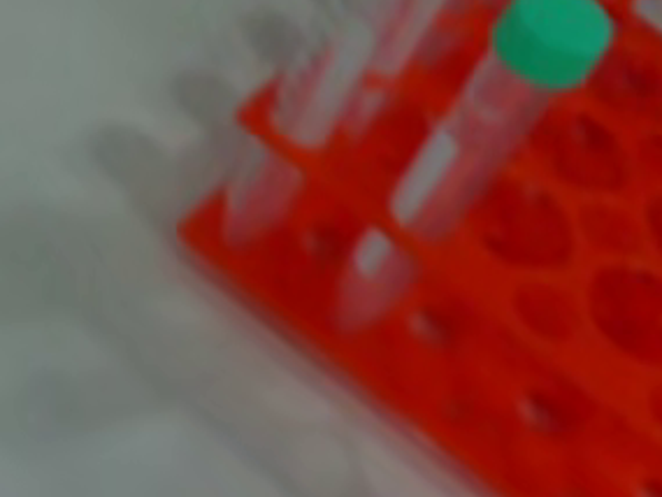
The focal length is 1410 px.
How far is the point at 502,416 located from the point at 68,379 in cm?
11.0

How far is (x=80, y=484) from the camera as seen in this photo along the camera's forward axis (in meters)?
0.313

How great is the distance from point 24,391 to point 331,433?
0.077m

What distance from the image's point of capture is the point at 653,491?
1.194 feet

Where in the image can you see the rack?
[642, 458]

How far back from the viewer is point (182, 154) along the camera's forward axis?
38.5 cm

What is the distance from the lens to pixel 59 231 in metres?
0.352

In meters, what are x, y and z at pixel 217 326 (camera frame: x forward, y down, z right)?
(0.355, 0.020, -0.028)

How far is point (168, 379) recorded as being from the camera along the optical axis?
1.112 ft

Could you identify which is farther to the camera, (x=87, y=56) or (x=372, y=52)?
(x=87, y=56)

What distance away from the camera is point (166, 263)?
36.0cm

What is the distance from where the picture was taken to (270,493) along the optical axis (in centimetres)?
33.2

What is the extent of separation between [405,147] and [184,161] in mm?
62

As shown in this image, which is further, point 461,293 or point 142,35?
point 142,35

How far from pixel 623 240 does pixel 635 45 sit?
3.04 inches

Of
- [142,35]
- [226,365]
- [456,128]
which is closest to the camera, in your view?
[456,128]

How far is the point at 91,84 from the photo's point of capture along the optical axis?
1.269 ft

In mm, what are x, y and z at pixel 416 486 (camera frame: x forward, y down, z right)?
(351, 58, 21)
